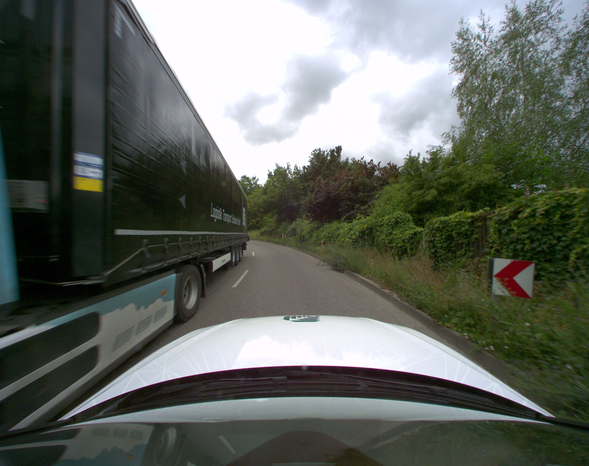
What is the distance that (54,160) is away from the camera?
5.41 ft

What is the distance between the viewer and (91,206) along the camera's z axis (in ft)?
6.45

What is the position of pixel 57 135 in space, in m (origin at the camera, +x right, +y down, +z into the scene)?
(-1.84, -0.72, 1.68)

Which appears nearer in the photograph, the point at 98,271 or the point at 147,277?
the point at 98,271

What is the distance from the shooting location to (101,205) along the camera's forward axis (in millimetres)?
2059

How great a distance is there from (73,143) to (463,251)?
20.4ft

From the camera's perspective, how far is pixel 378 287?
5468mm

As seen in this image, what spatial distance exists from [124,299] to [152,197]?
1.18 m

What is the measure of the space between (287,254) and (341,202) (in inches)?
209

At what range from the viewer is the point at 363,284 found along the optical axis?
20.8ft

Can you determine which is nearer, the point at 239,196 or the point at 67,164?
the point at 67,164

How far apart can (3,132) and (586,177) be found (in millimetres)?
13291

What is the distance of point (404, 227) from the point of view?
278 inches

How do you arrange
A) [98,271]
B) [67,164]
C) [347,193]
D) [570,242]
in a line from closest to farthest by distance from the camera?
1. [67,164]
2. [98,271]
3. [570,242]
4. [347,193]

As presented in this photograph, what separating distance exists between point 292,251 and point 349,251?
10577 millimetres

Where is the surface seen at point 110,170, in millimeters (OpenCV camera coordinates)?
(-1818, -585, 2125)

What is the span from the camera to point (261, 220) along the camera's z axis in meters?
49.7

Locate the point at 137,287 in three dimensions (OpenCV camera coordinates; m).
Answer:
(-2.06, 0.71, 2.82)

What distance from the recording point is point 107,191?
2.11 metres

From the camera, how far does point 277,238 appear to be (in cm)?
2819

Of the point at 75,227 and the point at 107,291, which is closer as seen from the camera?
the point at 75,227

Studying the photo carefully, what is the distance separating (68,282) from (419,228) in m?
7.40

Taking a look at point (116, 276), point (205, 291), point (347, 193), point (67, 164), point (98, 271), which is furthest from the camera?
point (347, 193)
